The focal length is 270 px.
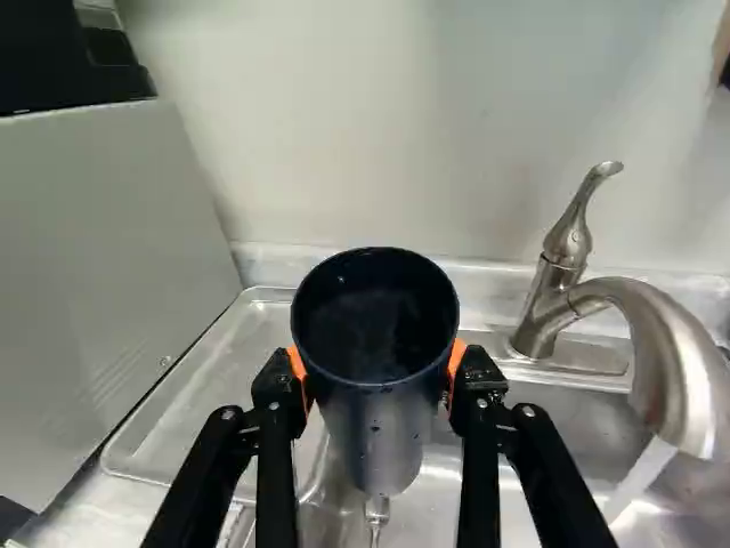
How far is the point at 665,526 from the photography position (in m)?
0.38

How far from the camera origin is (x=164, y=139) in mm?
323

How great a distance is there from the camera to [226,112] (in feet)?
1.29

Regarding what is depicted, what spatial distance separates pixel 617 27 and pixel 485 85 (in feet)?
0.45

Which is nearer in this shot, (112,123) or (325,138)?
(112,123)

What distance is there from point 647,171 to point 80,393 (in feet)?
2.27

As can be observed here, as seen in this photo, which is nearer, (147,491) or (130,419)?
(147,491)

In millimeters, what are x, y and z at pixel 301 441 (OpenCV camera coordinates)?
(-82, 169, 299)

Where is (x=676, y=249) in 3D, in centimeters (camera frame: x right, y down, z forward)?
(44.1, -5.5, 39.3)

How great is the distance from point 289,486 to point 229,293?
0.44 metres

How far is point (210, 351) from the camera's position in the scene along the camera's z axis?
41.6cm

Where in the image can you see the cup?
(375, 428)

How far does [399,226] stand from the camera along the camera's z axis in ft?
1.47

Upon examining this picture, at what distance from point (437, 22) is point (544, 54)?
0.410 feet

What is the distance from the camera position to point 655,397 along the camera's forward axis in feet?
0.49

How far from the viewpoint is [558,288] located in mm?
319

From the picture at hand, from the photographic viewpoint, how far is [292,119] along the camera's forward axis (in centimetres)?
38.4
